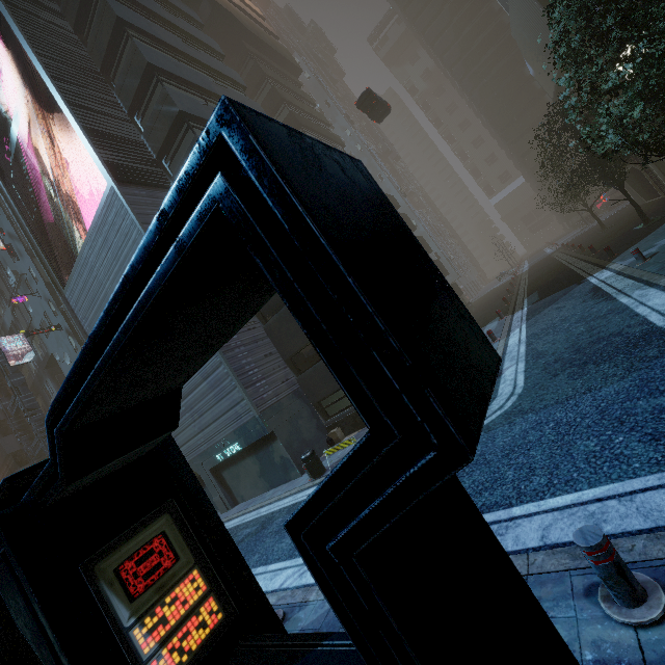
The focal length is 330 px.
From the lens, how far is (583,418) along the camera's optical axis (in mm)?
5367

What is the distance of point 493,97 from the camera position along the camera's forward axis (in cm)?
6041

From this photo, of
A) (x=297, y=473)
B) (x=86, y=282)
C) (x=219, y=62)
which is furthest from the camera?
(x=219, y=62)

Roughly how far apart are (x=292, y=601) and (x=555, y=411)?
5677 mm

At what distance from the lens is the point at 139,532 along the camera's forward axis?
12.5 ft

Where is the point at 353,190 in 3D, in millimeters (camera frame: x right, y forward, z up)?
(102, 1597, 681)

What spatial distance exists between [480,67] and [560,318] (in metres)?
69.2

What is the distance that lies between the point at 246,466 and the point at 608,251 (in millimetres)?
19568

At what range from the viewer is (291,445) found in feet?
45.2

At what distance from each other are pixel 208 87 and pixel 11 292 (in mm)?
22050

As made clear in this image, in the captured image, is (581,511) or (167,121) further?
(167,121)

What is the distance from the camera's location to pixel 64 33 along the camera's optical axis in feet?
57.2

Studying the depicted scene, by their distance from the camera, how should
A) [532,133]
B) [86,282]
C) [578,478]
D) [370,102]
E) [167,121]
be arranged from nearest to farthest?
[578,478], [167,121], [86,282], [370,102], [532,133]

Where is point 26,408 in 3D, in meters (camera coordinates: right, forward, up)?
(-23.93, 26.00, -5.97)

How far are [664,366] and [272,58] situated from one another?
42.6m

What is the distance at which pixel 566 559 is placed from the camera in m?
3.31

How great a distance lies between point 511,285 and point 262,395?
27136 millimetres

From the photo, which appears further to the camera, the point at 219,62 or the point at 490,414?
the point at 219,62

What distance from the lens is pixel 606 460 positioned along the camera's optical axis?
422 centimetres

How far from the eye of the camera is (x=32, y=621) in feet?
10.7

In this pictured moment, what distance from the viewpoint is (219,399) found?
47.3 feet

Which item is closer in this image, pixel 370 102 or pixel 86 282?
pixel 86 282

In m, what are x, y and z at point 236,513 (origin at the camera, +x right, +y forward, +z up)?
(-4.20, 14.52, -7.92)
